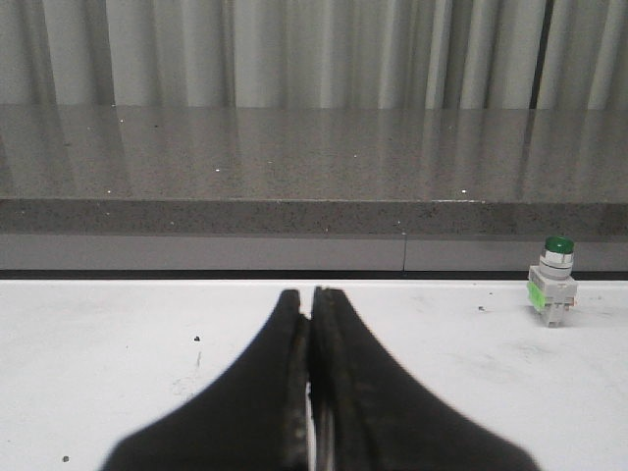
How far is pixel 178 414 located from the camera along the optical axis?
6.6 cm

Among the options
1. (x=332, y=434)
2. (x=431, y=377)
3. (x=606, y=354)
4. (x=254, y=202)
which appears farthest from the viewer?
(x=254, y=202)

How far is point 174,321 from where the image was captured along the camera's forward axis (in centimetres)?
46.4

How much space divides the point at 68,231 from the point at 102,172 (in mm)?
107

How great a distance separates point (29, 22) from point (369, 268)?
0.944 meters

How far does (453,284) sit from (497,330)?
0.286 ft

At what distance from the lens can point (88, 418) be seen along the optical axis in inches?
13.71

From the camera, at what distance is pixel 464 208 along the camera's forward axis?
506 millimetres

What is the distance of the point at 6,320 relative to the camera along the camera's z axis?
1.518ft

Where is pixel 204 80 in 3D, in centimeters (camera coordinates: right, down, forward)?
(-24.6, -29.6, 107.7)

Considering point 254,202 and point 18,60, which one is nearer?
point 254,202

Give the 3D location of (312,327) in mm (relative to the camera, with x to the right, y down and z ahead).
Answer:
(-1, 26, 112)

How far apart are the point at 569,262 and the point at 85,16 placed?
1038mm

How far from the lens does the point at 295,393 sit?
8.0cm

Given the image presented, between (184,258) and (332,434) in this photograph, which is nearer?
(332,434)

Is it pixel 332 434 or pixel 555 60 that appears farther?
pixel 555 60

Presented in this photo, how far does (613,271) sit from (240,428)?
603mm

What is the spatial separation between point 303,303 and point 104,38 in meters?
0.861

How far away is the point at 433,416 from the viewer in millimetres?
68

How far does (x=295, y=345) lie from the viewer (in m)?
0.096

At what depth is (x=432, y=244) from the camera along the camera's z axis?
0.537 m

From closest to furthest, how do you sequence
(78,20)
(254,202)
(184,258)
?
(254,202)
(184,258)
(78,20)

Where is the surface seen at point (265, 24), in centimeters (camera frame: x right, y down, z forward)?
(-10.6, -40.7, 103.7)
